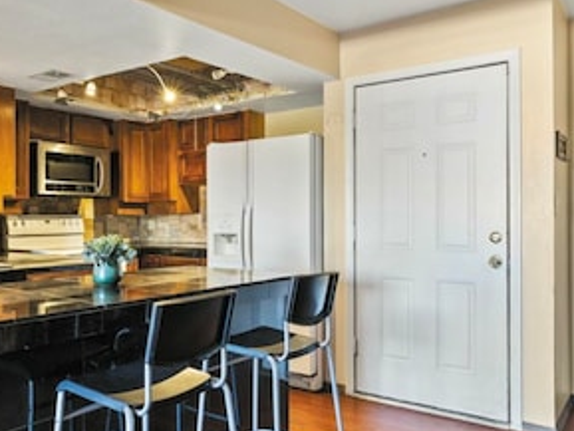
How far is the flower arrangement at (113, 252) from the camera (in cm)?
231.6
